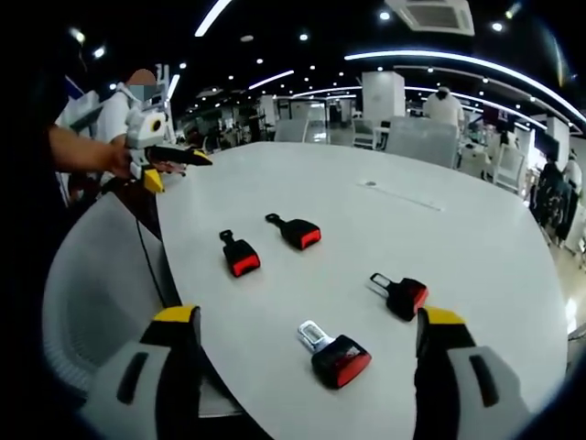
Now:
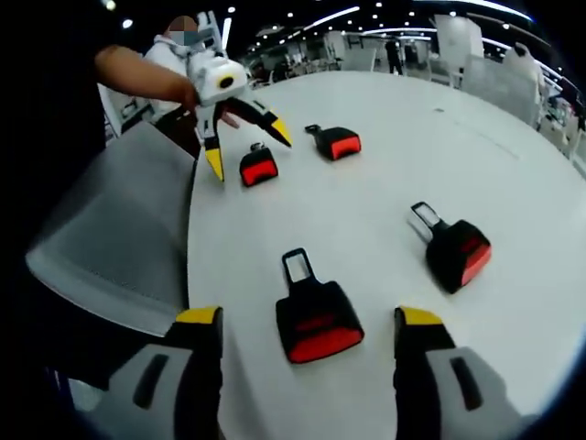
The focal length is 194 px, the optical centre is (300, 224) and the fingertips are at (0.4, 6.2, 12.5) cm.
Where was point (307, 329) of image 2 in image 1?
[341, 362]
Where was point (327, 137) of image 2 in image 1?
[295, 232]
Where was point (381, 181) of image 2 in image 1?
[341, 262]
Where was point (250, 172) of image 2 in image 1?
[238, 266]
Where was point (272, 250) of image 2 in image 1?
[281, 326]
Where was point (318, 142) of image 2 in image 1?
[284, 233]
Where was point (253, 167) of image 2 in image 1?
[240, 261]
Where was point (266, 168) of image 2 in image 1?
[251, 261]
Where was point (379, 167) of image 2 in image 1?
[336, 250]
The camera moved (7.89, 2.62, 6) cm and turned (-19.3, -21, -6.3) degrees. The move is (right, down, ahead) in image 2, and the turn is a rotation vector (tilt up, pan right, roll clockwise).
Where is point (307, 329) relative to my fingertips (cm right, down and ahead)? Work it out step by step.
Match in image 1: (341, 362)
Lens distortion: large, but it has little effect on this depth
Without the rotation = (341, 362) rotated by (19.3, 21, 6.3) degrees = (398, 298)
Shift in x = 398 − 307 = 91 px
Pixels from centre = 398 − 300 = 98 px
Depth = (focal length × move right − pixels from centre × move ahead) / shift = (194 × 7.89 − 98 × 6) / 91 = (1530.66 − 588) / 91 = 942.66 / 91 = 10.4 cm
Right of the camera ≈ 0.4 cm
Down from the camera ≈ 6.3 cm
Offset = (right, down, depth) − fingertips = (0.4, 6.3, 10.4) − (0.4, 6.2, 12.5) = (0.0, 0.1, -2.1) cm
Between the fingers? yes
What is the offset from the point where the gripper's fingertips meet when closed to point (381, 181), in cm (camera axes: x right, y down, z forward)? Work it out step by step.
Match in image 1: (341, 262)
Lens distortion: too large to triangulate
Depth ≈ 21.0 cm
Right of the camera ≈ 9.6 cm
Down from the camera ≈ -5.0 cm
Offset = (right, down, depth) − fingertips = (9.6, -5.0, 21.0) − (0.4, 6.2, 12.5) = (9.2, -11.2, 8.5) cm
Between the fingers? no
